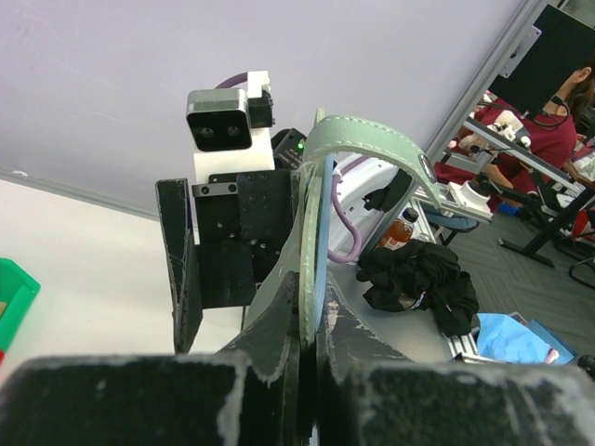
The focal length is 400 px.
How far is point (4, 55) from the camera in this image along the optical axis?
74.8 cm

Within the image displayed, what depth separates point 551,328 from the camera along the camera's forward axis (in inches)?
104.62

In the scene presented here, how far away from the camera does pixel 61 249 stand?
0.752 meters

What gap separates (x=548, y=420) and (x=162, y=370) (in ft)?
0.100

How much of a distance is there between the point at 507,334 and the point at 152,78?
2.066 meters

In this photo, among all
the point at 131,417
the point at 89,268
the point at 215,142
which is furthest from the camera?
the point at 89,268

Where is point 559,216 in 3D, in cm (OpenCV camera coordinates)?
(228.3, -6.1, 338.6)

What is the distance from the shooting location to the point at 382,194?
620 mm

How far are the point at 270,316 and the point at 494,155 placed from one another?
1128 millimetres

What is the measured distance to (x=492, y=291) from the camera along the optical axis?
2.727 m

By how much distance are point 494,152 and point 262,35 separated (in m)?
0.684

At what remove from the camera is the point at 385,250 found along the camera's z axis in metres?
1.000

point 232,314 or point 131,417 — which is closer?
point 131,417

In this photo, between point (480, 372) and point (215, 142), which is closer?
point (480, 372)

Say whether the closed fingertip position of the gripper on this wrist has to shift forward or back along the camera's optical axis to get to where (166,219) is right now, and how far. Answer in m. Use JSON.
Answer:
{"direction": "forward", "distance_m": 0.131}

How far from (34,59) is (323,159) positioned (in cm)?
85.5

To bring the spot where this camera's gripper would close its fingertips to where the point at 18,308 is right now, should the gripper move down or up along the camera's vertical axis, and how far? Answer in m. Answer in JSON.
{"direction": "down", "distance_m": 0.107}

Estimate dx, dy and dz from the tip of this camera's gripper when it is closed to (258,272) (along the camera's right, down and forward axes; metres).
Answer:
(-0.034, 0.020, 0.165)

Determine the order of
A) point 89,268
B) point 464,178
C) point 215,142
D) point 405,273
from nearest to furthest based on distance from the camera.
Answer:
point 215,142, point 89,268, point 405,273, point 464,178

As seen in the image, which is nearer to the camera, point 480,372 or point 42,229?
point 480,372

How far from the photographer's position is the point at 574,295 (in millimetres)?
3130

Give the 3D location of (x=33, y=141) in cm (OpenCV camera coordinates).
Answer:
(-55.0, -16.9, 85.6)

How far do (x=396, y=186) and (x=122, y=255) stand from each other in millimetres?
536

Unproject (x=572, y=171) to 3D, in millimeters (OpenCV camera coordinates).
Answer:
(2005, -377, 2827)

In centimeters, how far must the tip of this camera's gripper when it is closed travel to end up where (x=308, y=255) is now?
4.8

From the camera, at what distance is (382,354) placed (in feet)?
0.237

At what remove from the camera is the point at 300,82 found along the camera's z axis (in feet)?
2.582
